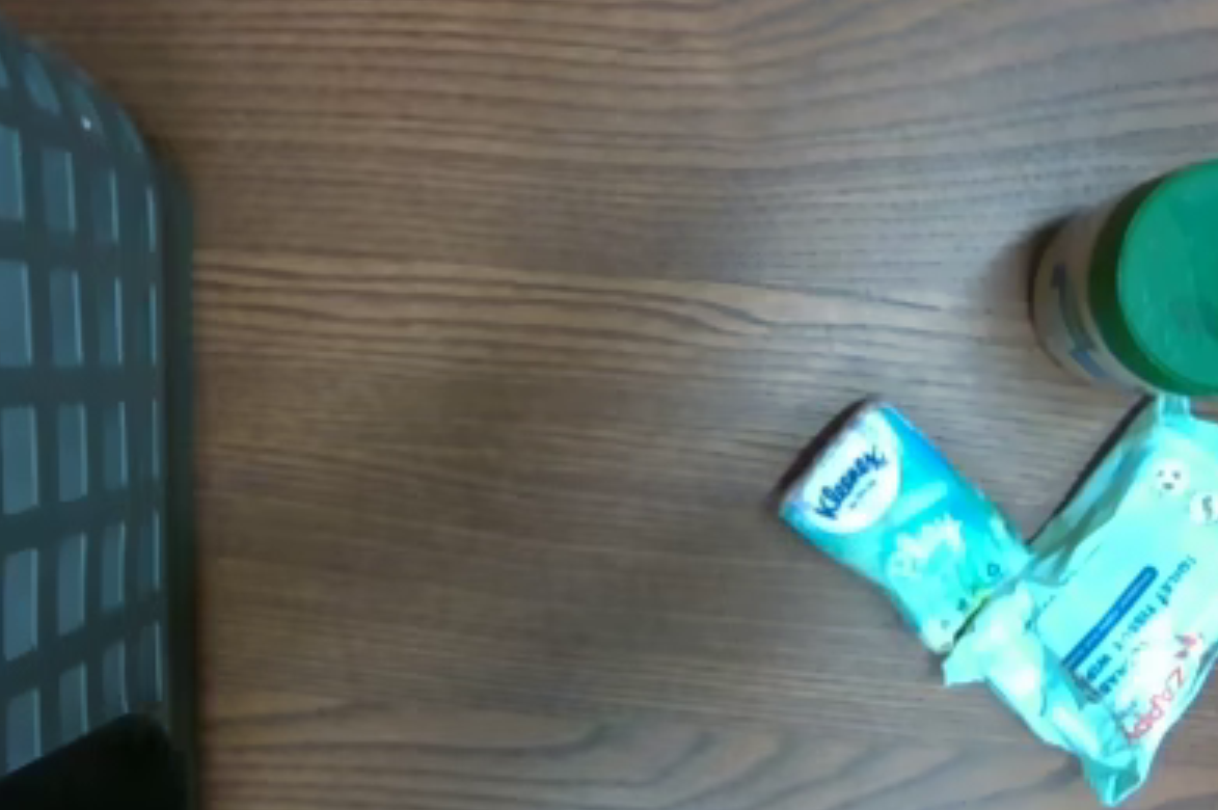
- Roughly how long would you say the teal tissue pack at pixel (x=880, y=503) is?
- About 7.3 cm
- the teal tissue pack at pixel (x=880, y=503), width
- About 4.6 cm
- Distance of the teal tissue pack at pixel (x=880, y=503) from the lens?
- About 33.0 cm
- I need the actual distance from the packet at pixel (x=1191, y=540) to the teal tissue pack at pixel (x=880, y=503), not the on-screen one.
- About 10.3 cm
